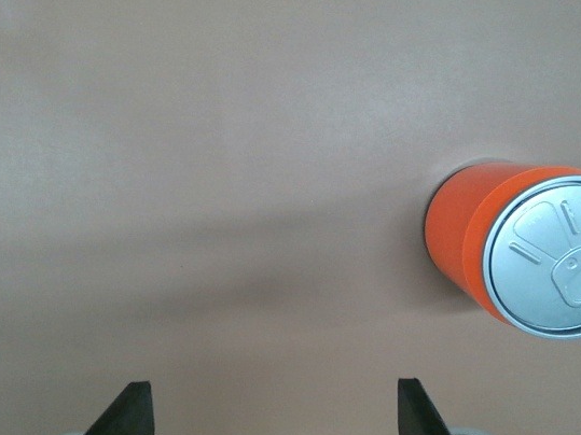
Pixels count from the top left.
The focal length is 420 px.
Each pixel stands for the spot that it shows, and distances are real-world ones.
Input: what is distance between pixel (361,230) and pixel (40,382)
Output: 59.5 centimeters
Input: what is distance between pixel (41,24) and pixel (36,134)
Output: 15.3 centimeters
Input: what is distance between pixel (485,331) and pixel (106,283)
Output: 59.3 centimeters
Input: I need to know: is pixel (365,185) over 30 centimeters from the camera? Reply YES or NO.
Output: YES
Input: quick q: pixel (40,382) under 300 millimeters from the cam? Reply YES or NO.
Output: NO
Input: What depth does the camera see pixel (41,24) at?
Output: 60.2 centimeters
